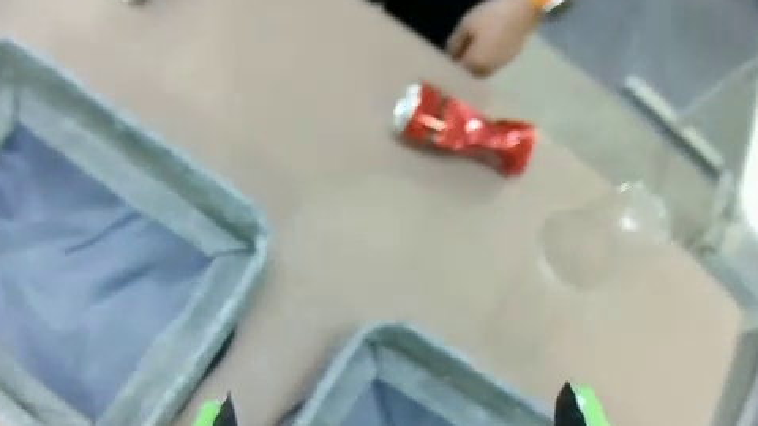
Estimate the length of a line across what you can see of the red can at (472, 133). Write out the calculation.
Actual span ≈ 12.9 cm
Opposite edges: (396, 103), (530, 157)
Span in pixels = √((530 − 396)² + (157 − 103)²) = 144 px
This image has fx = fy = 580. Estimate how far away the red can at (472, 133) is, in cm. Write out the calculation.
Distance from the camera = focal length × actual span ÷ span in pixels = 580 × 12.9 ÷ 144 = 52.0 cm
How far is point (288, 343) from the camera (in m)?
0.447
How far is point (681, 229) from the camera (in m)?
1.761
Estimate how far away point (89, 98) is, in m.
0.373
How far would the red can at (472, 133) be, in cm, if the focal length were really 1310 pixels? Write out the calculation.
Distance from the camera = focal length × actual span ÷ span in pixels = 1310 × 12.9 ÷ 144 = 117.4 cm
